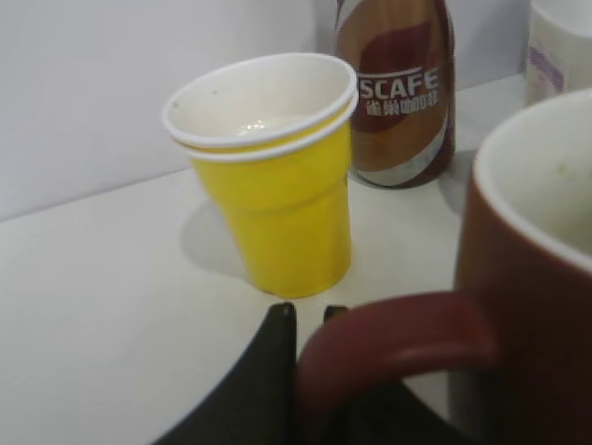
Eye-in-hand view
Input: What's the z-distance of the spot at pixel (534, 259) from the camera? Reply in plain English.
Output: Roughly 6.3 cm.
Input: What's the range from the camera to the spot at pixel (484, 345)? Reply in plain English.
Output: Depth: 7.1 cm.
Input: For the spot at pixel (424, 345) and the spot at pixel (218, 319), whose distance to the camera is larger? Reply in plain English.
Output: It would be the spot at pixel (218, 319).
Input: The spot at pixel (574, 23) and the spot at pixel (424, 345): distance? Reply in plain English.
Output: ~12.9 cm
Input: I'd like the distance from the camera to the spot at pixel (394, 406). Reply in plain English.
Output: 7.6 cm from the camera.
